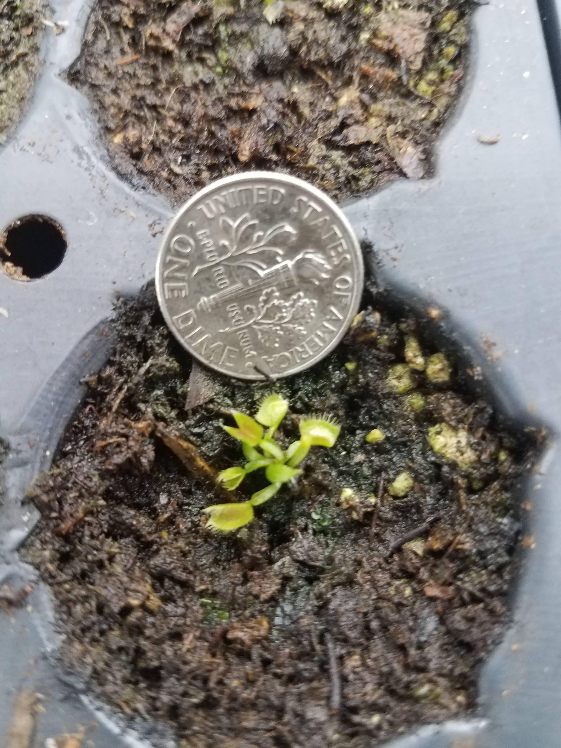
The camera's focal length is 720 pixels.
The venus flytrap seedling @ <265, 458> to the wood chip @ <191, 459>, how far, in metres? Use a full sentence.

The actual distance between the venus flytrap seedling @ <265, 458> and the wood chip @ <191, 459> is close to 0.007 m.

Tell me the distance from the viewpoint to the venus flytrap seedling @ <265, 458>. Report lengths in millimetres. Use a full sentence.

From the viewpoint of this photo, the venus flytrap seedling @ <265, 458> is 63 mm away.

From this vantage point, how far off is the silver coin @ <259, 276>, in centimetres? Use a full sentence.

Along the camera's viewing axis, the silver coin @ <259, 276> is 6.3 cm out.

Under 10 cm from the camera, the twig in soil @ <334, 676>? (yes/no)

Yes.

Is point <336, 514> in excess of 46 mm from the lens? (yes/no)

Yes.

